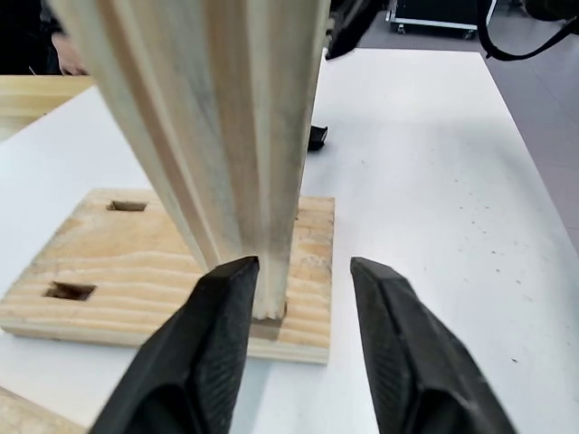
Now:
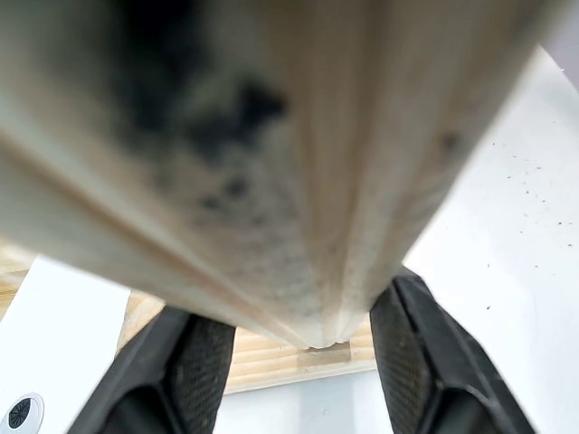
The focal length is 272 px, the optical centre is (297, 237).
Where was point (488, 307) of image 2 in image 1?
hidden
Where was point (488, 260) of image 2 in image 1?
[426, 268]
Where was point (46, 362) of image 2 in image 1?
out of view
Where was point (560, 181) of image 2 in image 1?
[504, 226]
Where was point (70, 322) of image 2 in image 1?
[19, 220]
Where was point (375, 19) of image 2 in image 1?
out of view
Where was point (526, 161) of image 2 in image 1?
[480, 205]
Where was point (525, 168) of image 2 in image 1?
[478, 210]
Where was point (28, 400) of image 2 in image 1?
out of view
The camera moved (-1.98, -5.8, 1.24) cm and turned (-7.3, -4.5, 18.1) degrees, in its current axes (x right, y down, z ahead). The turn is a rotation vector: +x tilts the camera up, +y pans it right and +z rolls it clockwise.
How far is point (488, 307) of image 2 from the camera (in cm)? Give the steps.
Same point in image 1: hidden, so can't triangulate
Estimated depth ≈ 19.2 cm
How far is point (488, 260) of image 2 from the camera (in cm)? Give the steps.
Same point in image 1: (426, 268)
Lens distortion: small
With the camera's turn undone = (426, 268) rotated by (7.3, 4.5, -18.1) degrees = (451, 187)
Parallax in y = 187 - 260 = -73 px
Pixels from centre = 187 - 237 = -50 px
Depth = (focal length × move down - pixels from centre × move ahead) / parallax = (272 × (-5.8) - (-50) × 1.24) / (-73) = (-1577.6 - (-62)) / (-73) = -1515.6 / (-73) = 20.8 cm
